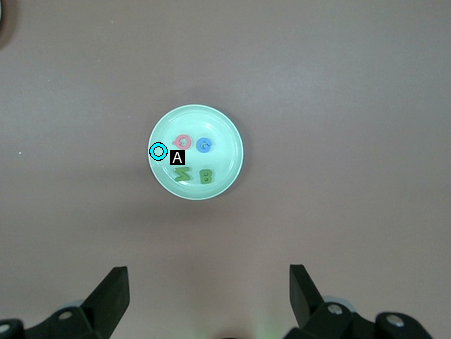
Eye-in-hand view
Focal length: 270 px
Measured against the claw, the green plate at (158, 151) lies left.
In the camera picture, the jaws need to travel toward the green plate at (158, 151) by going up.
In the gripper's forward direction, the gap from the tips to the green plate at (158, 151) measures 426 millimetres.
